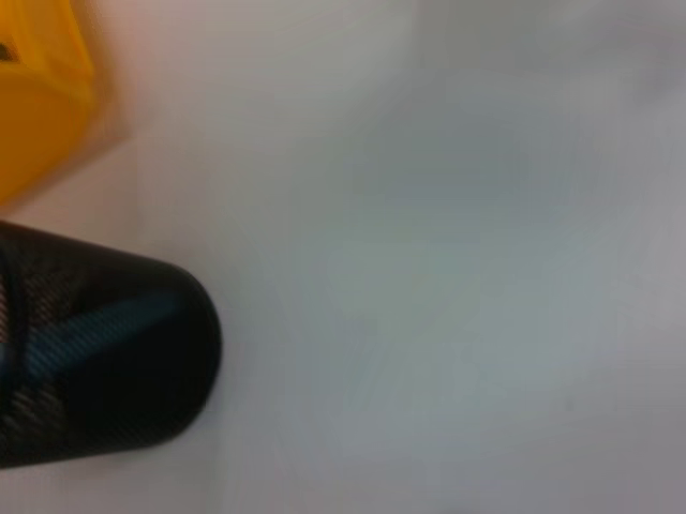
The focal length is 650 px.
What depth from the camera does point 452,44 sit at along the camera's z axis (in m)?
0.243

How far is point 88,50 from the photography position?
31.3cm

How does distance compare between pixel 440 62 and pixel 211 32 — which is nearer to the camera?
pixel 440 62

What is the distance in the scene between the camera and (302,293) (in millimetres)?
248

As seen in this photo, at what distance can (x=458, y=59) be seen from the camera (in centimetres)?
24.1

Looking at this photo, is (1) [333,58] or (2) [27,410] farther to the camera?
(1) [333,58]

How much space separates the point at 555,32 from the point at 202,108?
0.144 m

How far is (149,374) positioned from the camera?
8.70 inches

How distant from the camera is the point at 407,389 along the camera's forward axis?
22.7 cm

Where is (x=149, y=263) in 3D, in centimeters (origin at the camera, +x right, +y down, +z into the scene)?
(-7.1, 0.2, 24.9)

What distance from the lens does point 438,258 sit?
231 mm

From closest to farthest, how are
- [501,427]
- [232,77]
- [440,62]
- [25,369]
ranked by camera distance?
[25,369] → [501,427] → [440,62] → [232,77]

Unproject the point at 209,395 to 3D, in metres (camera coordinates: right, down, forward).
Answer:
(-0.049, 0.053, 0.255)

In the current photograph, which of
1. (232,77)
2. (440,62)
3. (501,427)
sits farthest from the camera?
(232,77)

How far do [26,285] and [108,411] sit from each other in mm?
55

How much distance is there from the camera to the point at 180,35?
293mm

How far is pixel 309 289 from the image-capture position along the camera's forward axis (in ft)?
0.812

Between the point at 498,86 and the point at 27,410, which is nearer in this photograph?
the point at 27,410

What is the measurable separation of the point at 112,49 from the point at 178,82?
45 millimetres

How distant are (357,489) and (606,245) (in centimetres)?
11.7

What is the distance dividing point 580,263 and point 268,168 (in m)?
0.124

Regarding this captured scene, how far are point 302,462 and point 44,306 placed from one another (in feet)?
0.352

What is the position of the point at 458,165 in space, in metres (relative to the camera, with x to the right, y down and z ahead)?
(0.044, -0.034, 0.234)
